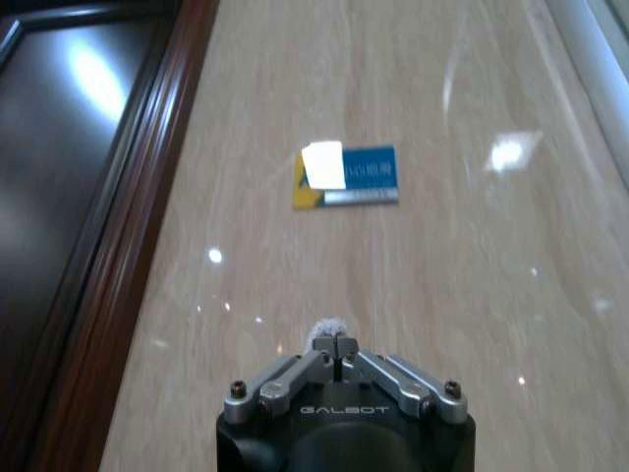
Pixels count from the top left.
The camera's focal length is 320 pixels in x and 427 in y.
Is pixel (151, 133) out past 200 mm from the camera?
yes
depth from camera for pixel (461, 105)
364 mm
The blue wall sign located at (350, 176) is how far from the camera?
345 mm
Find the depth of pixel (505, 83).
367 mm
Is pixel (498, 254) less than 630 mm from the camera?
yes
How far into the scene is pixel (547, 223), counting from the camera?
286 mm
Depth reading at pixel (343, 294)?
290 mm
